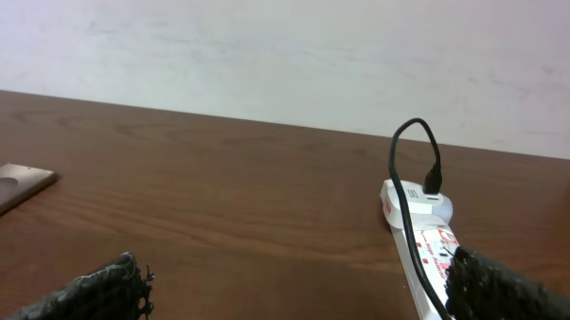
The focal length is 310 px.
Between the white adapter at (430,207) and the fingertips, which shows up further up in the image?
the white adapter at (430,207)
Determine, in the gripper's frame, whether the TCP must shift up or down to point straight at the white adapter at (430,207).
down
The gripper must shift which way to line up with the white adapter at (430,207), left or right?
right
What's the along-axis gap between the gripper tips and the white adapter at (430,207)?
~8.4 inches
